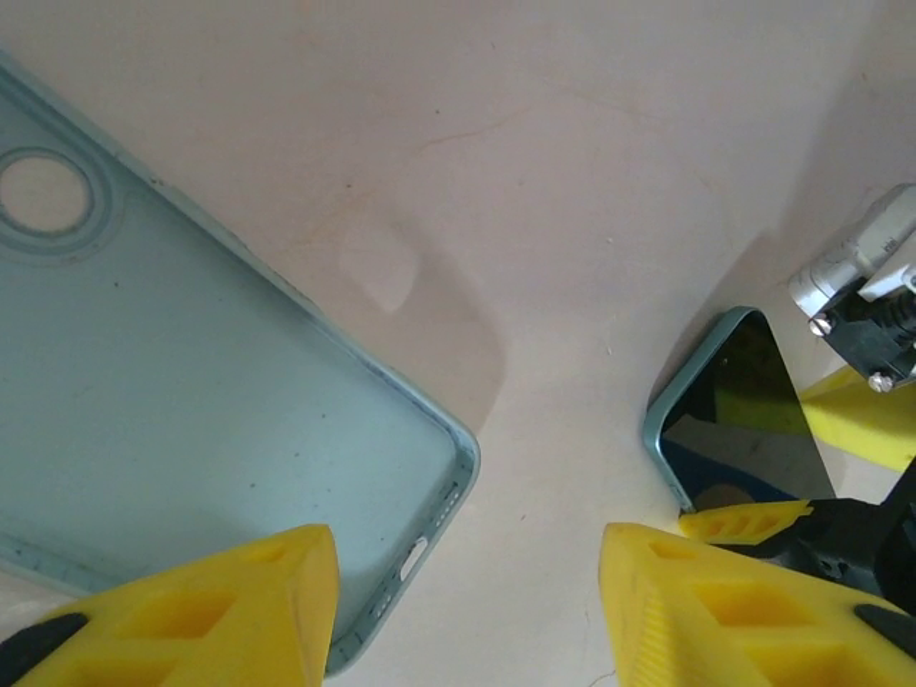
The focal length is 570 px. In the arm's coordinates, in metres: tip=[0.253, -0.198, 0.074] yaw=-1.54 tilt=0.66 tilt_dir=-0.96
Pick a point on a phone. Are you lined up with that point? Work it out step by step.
Phone: pixel (726, 435)
Where the gripper would land, going straight down: (347, 464)
Error right in the picture ~ 0.151 m
Error up in the picture ~ -0.015 m, after correcting for the viewing angle (in raw pixels, the point is above the landing spot)
Picture right, in the arm's axes = (cos(yaw), sin(yaw)) = (cos(-1.54), sin(-1.54)) = (0.031, -1.000)
Picture up, in the arm's axes = (-sin(yaw), cos(yaw)) = (1.000, 0.031)
Move = error right * picture right + error up * picture up = 0.151 * (0.031, -1.000) + (-0.015) * (1.000, 0.031) = (-0.010, -0.151) m
New position = tip + move = (0.253, -0.198) + (-0.010, -0.151) = (0.243, -0.349) m
Distance to move = sqrt((-0.010)**2 + (-0.151)**2) = 0.151 m
Lined up (within 0.02 m)? 0.151 >= 0.02, so no
